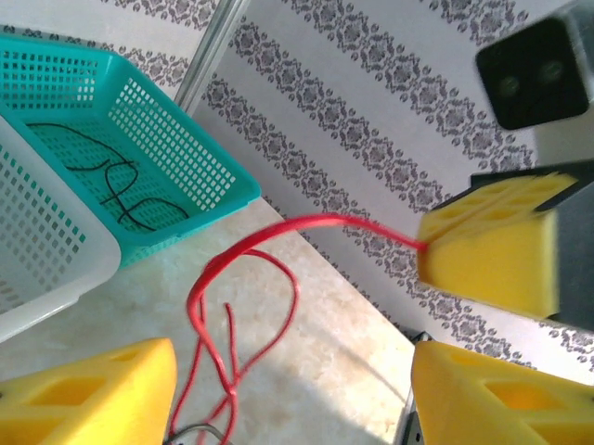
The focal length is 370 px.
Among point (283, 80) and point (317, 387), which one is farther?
point (283, 80)

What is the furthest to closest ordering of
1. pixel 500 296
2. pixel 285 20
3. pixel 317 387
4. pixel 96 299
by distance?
pixel 285 20, pixel 317 387, pixel 96 299, pixel 500 296

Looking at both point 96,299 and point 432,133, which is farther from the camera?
point 432,133

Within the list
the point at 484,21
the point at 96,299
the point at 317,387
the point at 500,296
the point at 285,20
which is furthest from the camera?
the point at 285,20

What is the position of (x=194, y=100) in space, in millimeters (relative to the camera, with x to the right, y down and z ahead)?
(-221, -287, 835)

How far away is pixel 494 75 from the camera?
164 mm

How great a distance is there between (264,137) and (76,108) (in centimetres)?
35.6

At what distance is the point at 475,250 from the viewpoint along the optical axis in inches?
4.57

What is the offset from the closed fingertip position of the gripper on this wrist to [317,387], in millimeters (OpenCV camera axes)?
(35, 183, 392)

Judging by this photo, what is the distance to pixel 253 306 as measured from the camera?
0.526 meters

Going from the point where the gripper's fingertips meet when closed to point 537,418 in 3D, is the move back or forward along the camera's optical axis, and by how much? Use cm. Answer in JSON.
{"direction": "back", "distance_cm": 3.5}

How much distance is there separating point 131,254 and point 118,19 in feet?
1.415

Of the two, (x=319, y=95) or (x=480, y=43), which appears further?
(x=319, y=95)

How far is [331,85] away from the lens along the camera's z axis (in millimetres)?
697

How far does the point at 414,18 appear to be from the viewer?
603 millimetres

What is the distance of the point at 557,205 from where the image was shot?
0.111m

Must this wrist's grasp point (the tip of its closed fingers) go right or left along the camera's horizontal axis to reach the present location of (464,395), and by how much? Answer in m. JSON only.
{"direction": "right", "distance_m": 0.031}

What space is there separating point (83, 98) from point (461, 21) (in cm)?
62.0

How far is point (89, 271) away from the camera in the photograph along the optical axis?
0.300m

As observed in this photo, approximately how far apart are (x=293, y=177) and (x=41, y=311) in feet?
1.924

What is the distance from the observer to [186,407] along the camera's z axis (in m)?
0.371

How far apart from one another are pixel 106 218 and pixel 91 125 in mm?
327

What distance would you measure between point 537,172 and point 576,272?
2.27 inches

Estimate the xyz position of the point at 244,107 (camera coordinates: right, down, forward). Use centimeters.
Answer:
(-10.1, -25.8, 79.3)

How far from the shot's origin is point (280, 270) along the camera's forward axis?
0.618m

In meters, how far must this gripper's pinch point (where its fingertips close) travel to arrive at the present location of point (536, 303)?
0.078

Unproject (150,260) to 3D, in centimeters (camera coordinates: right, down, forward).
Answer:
(-18.3, 4.6, 47.5)
